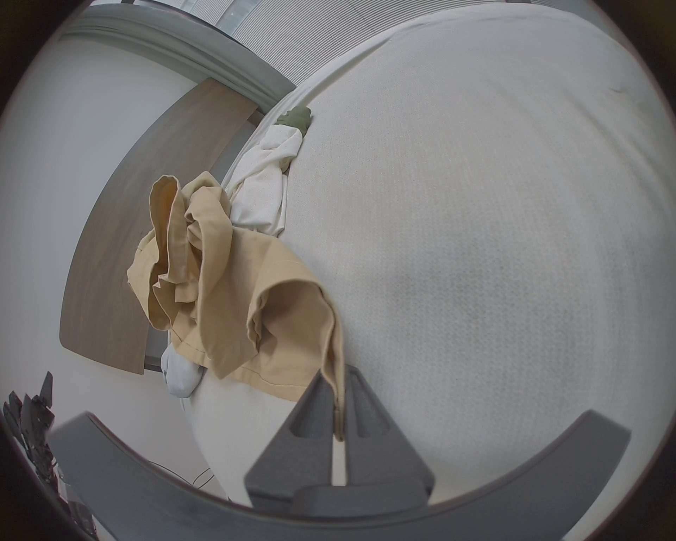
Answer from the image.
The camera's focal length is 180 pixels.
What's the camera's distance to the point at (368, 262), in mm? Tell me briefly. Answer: Estimated at 102 mm.
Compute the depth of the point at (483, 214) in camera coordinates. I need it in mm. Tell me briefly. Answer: 68 mm, roughly.
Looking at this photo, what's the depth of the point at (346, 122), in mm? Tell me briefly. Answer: Around 173 mm.
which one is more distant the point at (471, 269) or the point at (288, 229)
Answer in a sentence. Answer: I think the point at (288, 229).
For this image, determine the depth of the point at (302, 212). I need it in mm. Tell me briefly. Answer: About 165 mm.
